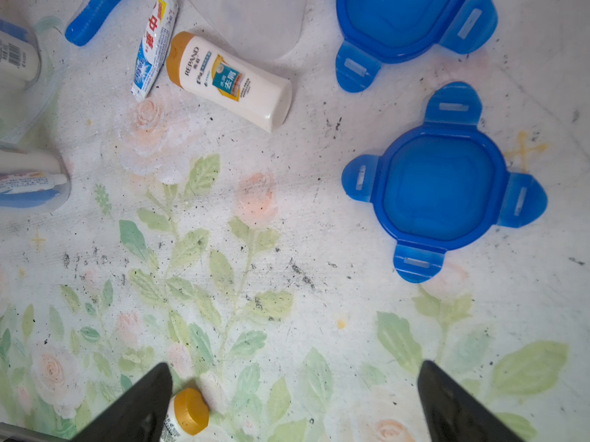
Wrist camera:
In the plane perpendicular to the gripper's axis, the tool must move to align with the toothpaste tube at (160,20) by 12.4cm to the left and 14.8cm up.
You point straight at the glossy blue lid at (438,186) after moving 10.4cm to the right and 3.4cm up.
